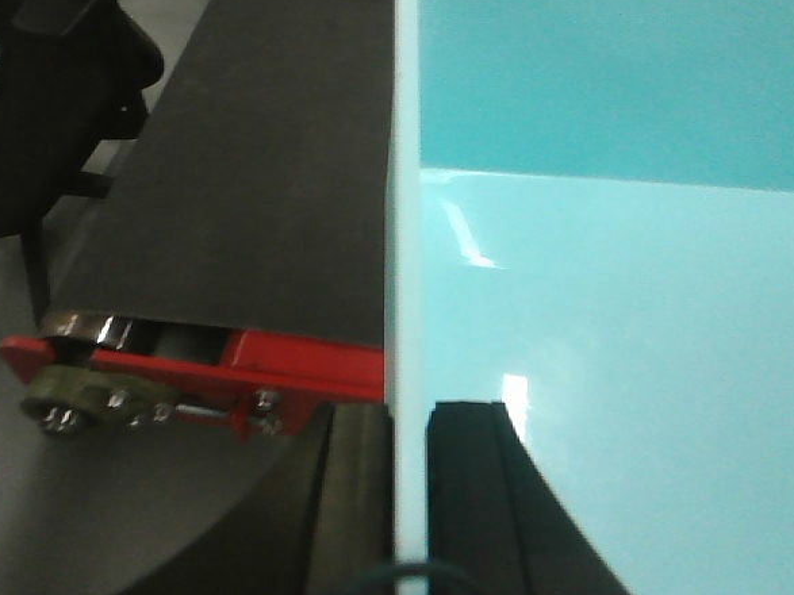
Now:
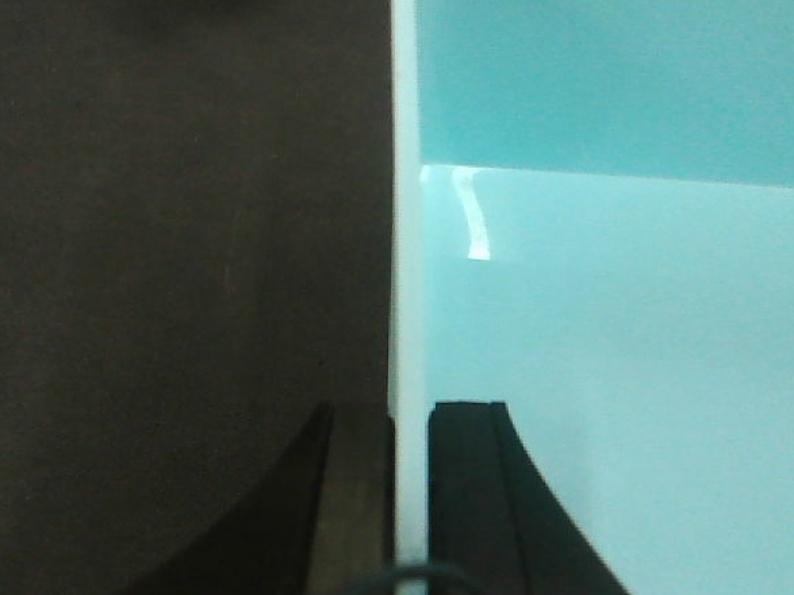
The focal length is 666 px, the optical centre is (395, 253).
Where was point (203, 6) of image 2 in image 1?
[218, 148]
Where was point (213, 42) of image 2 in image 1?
[226, 178]
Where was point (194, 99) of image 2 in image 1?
[209, 224]
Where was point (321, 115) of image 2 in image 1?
[313, 240]
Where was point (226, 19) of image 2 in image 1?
[237, 159]
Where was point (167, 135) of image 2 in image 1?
[187, 254]
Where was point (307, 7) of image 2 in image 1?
[304, 151]
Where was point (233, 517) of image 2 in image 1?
on the gripper
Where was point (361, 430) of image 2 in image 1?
on the gripper
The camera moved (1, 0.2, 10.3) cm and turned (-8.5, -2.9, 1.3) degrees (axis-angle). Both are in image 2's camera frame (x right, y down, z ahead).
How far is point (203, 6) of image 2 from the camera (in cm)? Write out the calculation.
Same point in image 1: (218, 148)
Lens distortion: small
With the camera's turn undone = (218, 148) rotated by (8.5, 2.9, -1.3) degrees = (245, 49)
Shift in y = 49 − 6 = 43 px
Pixels from centre = 49 − 253 = -204 px
Depth = (focal length × move down − pixels from centre × move ahead) ÷ shift = (666 × 0.2 − (-204) × 10.3) ÷ 43 = (133.2 − (-2101.2)) ÷ 43 = 2234.4 ÷ 43 = 52.0 cm
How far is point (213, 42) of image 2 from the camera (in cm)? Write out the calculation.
Same point in image 1: (226, 178)
Lens distortion: small
With the camera's turn undone = (226, 178) rotated by (8.5, 2.9, -1.3) degrees = (255, 81)
Shift in x = 255 − 213 = 42 px
Pixels from centre = 255 − 395 = -140 px
Depth = (focal length × move right − pixels from centre × move ahead) ÷ shift = (666 × 1 − (-140) × 10.3) ÷ 42 = (666 − (-1442)) ÷ 42 = 2108 ÷ 42 = 50.2 cm
